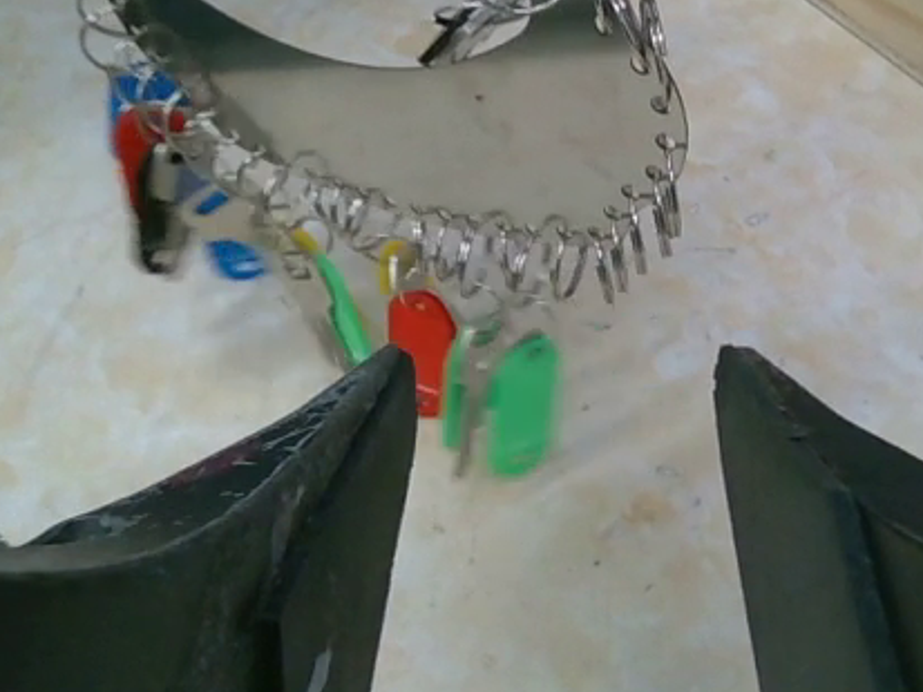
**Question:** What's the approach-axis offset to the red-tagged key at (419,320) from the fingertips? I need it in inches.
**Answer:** about 2.8 in

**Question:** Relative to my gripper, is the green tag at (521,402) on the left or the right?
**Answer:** left

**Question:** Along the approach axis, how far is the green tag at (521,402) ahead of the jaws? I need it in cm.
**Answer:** about 5.3 cm

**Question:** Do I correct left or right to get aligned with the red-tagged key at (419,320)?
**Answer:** left

